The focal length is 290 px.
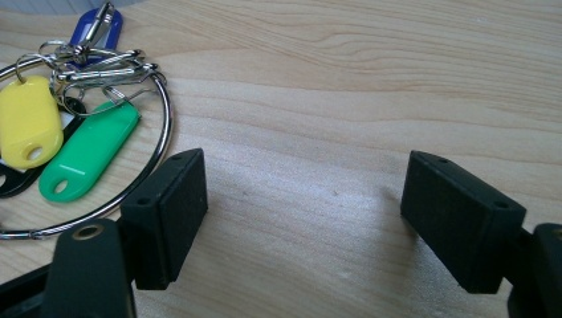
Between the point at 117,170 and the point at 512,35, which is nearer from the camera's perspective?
the point at 117,170

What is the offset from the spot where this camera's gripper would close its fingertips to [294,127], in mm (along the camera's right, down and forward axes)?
(-3, -20, 9)

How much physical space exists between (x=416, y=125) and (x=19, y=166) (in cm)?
15.7

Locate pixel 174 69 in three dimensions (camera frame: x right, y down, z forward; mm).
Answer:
(-50, -42, 136)

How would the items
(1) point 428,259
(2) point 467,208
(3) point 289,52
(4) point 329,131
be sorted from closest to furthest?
1. (2) point 467,208
2. (1) point 428,259
3. (4) point 329,131
4. (3) point 289,52

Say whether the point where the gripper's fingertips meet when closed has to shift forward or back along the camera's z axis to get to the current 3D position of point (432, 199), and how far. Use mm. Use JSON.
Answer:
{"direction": "back", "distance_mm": 34}

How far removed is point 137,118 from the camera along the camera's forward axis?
0.120 m

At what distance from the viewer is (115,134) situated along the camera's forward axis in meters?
0.114

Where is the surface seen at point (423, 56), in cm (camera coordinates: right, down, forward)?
(7.1, -5.1, 14.2)

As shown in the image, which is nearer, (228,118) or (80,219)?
(80,219)

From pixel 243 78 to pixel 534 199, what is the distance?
0.128 meters

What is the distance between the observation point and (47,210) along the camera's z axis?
4.07 inches

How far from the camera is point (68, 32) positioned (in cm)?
14.9

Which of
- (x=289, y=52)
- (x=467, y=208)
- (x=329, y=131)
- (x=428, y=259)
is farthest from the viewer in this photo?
(x=289, y=52)

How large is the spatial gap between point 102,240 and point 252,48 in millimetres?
115

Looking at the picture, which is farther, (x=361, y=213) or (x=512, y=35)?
(x=512, y=35)

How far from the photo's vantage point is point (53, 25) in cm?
15.1

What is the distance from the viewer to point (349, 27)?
15.2cm

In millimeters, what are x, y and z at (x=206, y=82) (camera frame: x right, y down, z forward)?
(-34, -35, 133)

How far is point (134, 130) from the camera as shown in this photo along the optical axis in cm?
12.0

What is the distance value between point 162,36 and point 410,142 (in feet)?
0.429

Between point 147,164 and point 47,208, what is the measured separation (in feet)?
0.124

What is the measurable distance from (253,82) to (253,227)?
0.219 feet

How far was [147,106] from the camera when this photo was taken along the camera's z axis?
126 millimetres

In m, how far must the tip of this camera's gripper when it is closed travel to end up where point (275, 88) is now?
0.045

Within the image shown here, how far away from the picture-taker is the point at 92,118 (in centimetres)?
11.9

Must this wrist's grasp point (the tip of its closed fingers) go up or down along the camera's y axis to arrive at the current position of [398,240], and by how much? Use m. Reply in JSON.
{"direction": "down", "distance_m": 0.022}
